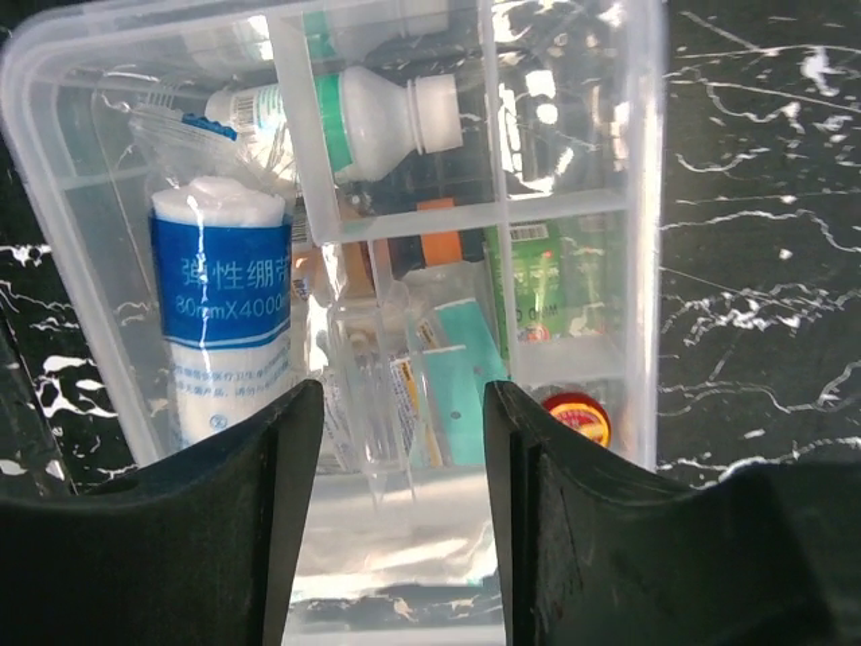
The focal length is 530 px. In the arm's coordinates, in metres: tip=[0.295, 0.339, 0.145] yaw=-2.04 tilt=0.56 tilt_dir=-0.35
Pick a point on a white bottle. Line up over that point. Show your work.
White bottle: at (378, 120)
Spot straight below the gripper: (423, 296)
Offset right in the picture: about -0.017 m
Offset up in the picture: about 0.075 m
Picture right, in the arm's axes = (cos(yaw), sin(yaw)) = (cos(-2.04), sin(-2.04)) = (-0.452, -0.892)
Picture up, in the arm's axes = (-sin(yaw), cos(yaw)) = (0.892, -0.452)
Move = offset right * picture right + offset up * picture up = -0.017 * (-0.452, -0.892) + 0.075 * (0.892, -0.452) = (0.075, -0.019) m
Goal = tip + move = (0.295, 0.339) + (0.075, -0.019) = (0.370, 0.320) m
Distance to move = sqrt(0.075^2 + (-0.019)^2) = 0.077 m
Already lined up (within 0.02 m)? 0.077 >= 0.02, so no
